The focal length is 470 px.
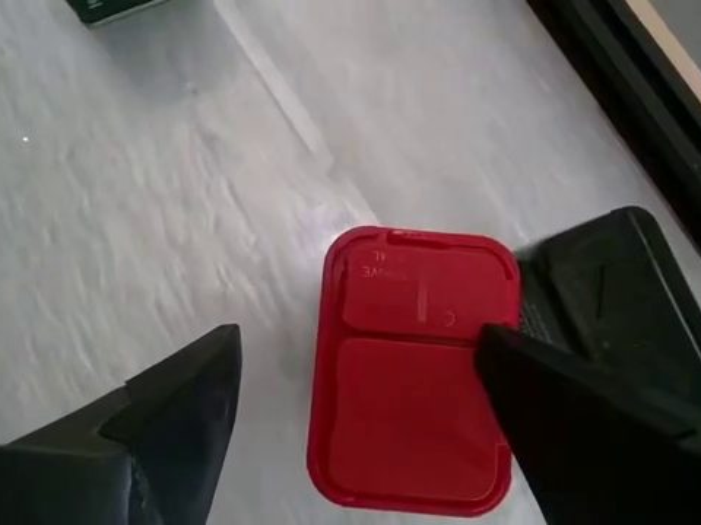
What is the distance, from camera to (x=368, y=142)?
19.6 centimetres

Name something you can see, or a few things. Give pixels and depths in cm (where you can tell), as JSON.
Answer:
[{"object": "dark tin", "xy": [624, 305]}, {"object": "red-topped spice tin", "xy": [414, 381], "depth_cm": 10.2}]

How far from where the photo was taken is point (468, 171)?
0.641ft

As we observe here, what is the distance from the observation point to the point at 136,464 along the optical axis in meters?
0.06

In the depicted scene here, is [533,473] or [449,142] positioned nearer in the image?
[533,473]

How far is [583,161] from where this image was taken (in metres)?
0.20

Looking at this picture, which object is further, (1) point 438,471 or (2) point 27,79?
(2) point 27,79

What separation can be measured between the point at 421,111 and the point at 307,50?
5.5 centimetres

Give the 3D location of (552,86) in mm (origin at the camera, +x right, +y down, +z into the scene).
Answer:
(83, -72, 200)

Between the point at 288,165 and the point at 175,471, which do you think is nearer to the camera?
the point at 175,471

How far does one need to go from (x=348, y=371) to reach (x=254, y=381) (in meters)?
0.09

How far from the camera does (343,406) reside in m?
0.10

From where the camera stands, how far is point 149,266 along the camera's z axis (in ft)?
0.62

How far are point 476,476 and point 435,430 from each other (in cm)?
1.3

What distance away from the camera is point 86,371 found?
18.3 centimetres

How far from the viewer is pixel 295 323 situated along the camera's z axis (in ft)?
0.61

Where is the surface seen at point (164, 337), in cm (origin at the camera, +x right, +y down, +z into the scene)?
(-7.5, 3.0, 18.5)

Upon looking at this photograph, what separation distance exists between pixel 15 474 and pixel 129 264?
0.529 ft
